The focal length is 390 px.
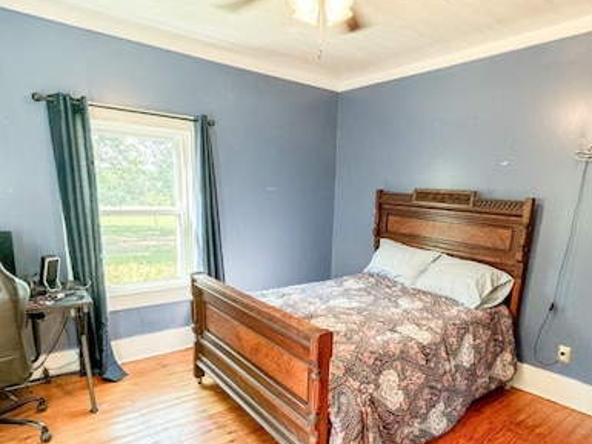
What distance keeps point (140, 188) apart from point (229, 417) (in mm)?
1977

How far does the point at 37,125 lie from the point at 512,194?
3422 mm

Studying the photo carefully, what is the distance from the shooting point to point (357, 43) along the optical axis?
130 inches

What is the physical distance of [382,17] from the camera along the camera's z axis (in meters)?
2.79

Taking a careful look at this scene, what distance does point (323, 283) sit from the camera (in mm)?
3259

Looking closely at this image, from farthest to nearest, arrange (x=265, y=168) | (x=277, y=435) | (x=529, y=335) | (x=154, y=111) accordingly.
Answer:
(x=265, y=168)
(x=154, y=111)
(x=529, y=335)
(x=277, y=435)

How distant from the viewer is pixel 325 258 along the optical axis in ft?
14.8

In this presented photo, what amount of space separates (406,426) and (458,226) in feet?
5.87

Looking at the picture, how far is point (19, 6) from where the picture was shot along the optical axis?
9.21 feet

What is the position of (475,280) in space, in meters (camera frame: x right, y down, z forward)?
(1.34, 0.44, 2.78)

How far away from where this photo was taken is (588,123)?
2.58 metres

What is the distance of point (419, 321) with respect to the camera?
237cm

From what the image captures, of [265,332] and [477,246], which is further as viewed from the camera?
[477,246]

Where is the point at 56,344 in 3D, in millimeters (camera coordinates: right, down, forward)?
(-1804, 950, 2989)

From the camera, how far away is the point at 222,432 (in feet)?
7.49

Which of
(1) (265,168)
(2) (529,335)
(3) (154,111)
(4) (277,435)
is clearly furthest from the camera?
(1) (265,168)

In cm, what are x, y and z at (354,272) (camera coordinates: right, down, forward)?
(66, 58, 427)

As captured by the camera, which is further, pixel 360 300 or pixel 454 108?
pixel 454 108

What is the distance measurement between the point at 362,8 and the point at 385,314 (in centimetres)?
195

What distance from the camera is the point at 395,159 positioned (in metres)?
3.83

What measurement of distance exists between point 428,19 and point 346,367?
92.2 inches

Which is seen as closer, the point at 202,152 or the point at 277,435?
the point at 277,435

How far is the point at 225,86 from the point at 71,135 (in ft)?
4.40
